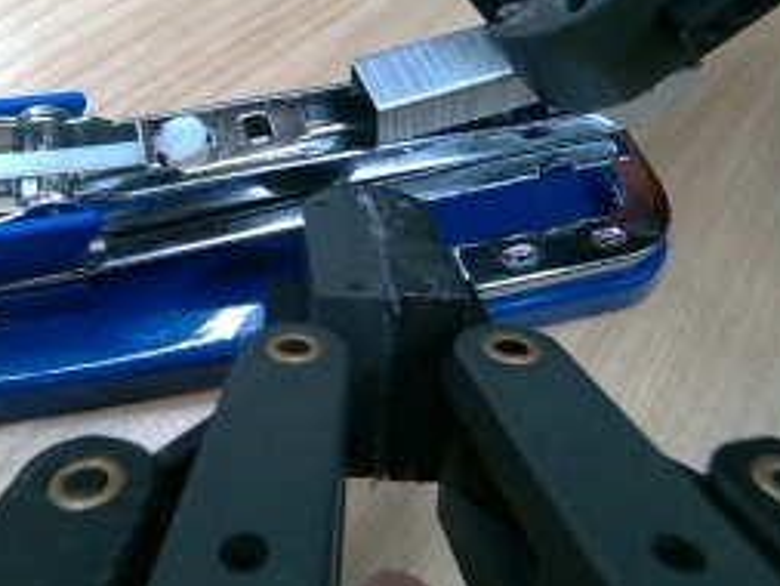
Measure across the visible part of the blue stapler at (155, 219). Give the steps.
True span ≈ 4.3 cm
Edges: (142, 119), (177, 388)
Span in the image = √((177 − 142)² + (388 − 119)²) = 271 px
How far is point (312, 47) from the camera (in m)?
0.162
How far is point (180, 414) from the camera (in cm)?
10.9
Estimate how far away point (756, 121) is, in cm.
16.1
